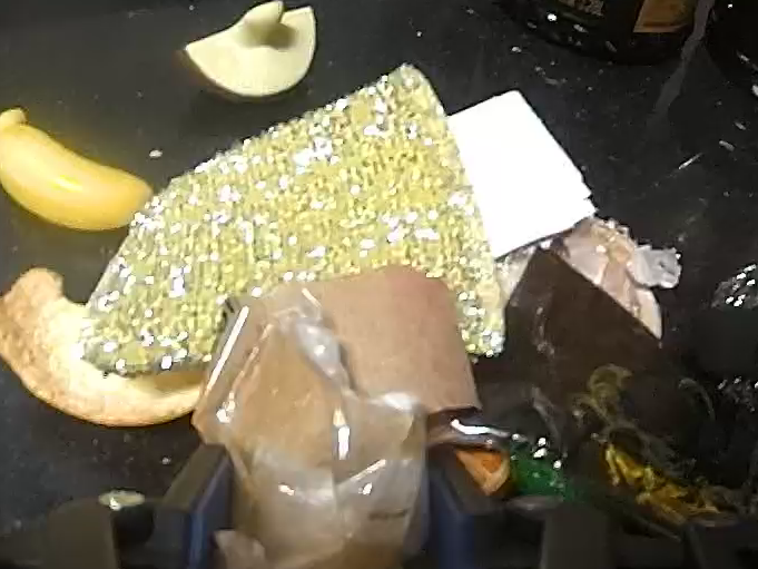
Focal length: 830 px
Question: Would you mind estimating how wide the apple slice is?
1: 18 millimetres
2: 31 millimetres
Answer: 2: 31 millimetres

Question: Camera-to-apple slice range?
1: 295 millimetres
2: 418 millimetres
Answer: 1: 295 millimetres

